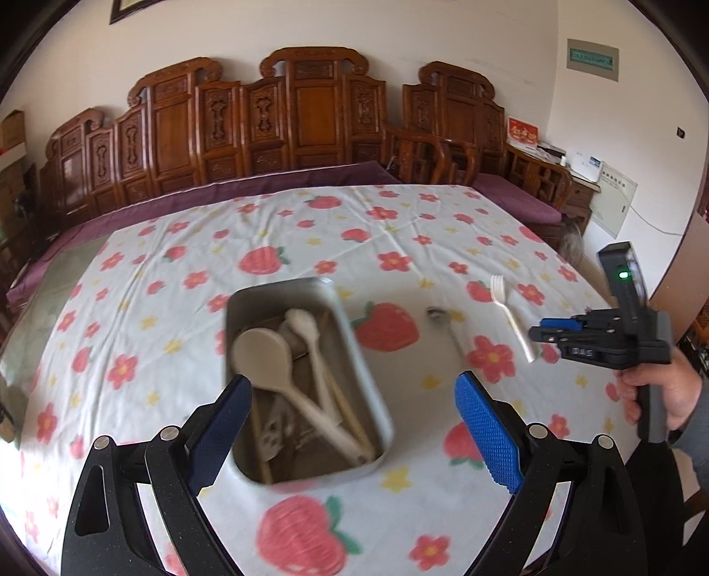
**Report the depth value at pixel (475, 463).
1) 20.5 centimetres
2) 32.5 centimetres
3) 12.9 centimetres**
1

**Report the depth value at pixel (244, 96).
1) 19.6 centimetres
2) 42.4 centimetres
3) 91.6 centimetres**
3

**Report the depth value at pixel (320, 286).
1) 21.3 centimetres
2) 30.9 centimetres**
2

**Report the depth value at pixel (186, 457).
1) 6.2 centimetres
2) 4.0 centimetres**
1

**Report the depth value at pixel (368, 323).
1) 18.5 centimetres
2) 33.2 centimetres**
2

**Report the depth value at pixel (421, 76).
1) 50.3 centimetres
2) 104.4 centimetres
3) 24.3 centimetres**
2

